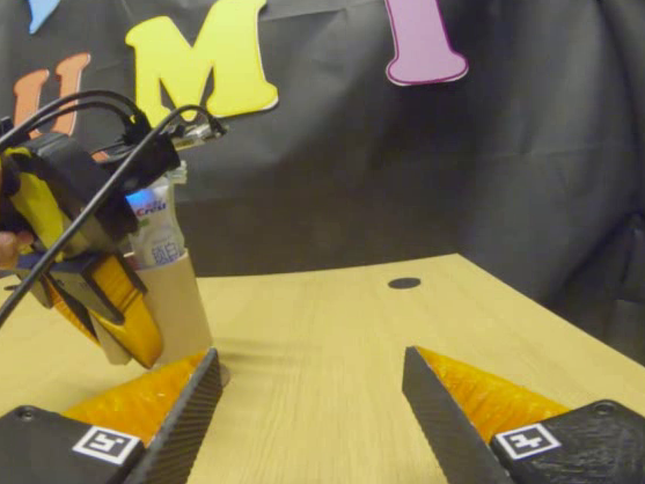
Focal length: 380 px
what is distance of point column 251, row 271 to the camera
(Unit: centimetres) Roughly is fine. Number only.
77
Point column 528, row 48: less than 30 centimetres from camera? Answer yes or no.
no
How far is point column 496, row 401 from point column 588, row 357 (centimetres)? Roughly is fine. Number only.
25
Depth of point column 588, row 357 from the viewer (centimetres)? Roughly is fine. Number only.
26
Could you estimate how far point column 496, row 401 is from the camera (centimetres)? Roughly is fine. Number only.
10
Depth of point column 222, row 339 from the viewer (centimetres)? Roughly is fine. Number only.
44
